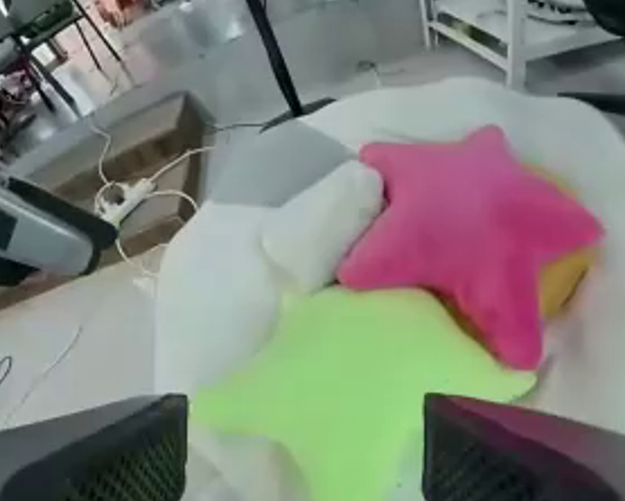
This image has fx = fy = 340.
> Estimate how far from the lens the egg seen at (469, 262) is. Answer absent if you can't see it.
absent
> is there a yellow pillow here
Return a boolean.
True
> Work out whether point (549, 468) or point (253, 244) is the more distant one.
Point (253, 244)
> distance from point (253, 443) to point (587, 396)?
377 mm
